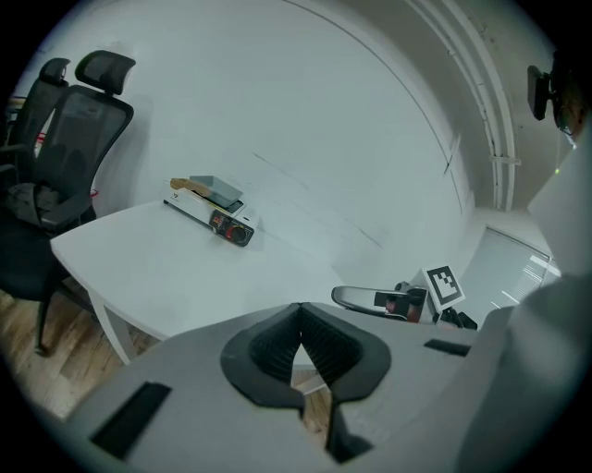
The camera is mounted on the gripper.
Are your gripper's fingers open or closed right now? Closed, with the tips together
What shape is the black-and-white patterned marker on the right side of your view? Square
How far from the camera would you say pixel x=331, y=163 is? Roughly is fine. 27 in
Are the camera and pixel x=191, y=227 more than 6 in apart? yep
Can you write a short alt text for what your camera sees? A wide-angle view past a gripper's black fingers toward a white table with a few items on it and black mesh office chairs nearby.
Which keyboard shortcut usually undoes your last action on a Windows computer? Ctrl+Z
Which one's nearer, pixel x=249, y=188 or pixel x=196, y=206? pixel x=196, y=206
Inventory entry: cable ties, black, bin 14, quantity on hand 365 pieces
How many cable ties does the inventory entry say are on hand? 365 pieces
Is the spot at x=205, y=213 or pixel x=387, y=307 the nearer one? pixel x=387, y=307
